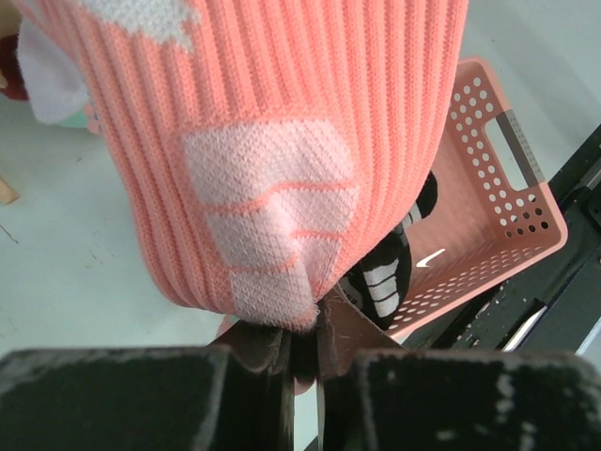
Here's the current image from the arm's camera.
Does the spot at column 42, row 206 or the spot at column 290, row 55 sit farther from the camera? the spot at column 42, row 206
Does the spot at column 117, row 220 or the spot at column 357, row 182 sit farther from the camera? the spot at column 117, row 220
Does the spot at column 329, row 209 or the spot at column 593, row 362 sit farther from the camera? the spot at column 593, row 362
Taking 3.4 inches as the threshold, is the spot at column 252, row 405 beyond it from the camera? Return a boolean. false
